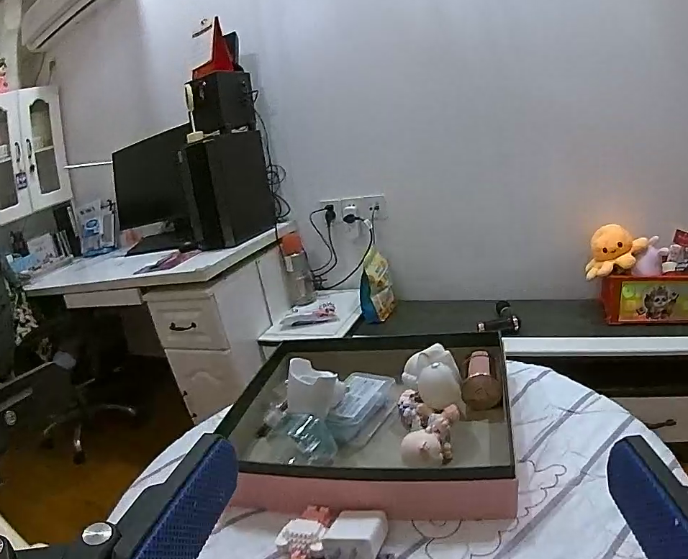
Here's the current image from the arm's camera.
Report the depth value at pixel x=577, y=73. [m]
1.14
Pixel x=65, y=347 and pixel x=501, y=85: which one is nearer to the camera?
pixel x=501, y=85
From this vantage point, how far off is pixel x=645, y=75 in m?
1.05
Distance from camera to pixel x=52, y=356: does it exceed 0.8m? Reply YES or NO.
YES.
Along the viewing direction, how far away is pixel x=395, y=305 in m?
1.59
How far into the scene is pixel x=470, y=262, counting from the camera in m?
1.48
Quick check: how far is pixel x=645, y=75 from pixel x=577, y=73 in m?
0.23
